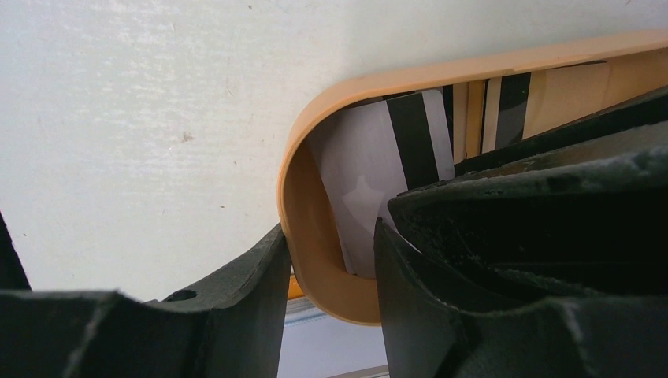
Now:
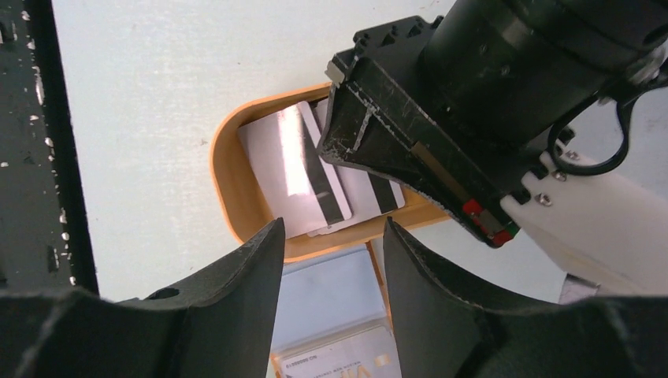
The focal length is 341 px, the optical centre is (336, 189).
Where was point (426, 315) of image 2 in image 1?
on the gripper
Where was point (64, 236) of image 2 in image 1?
out of view
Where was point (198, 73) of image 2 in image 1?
[176, 18]
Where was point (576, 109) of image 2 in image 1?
moved
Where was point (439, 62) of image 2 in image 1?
moved
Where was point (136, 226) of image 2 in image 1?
[89, 247]
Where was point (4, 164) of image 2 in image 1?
out of view
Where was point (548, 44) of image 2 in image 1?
moved
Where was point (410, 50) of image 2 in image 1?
moved
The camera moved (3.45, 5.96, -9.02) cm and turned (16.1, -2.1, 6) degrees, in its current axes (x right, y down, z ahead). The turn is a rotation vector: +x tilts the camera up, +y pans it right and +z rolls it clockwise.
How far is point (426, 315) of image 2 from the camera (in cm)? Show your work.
Match in image 1: it moves with the camera, so can't triangulate
Depth ≈ 8.0 cm
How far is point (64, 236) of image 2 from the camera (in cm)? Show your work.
Match in image 1: out of view, so can't triangulate
Depth ≈ 24.0 cm
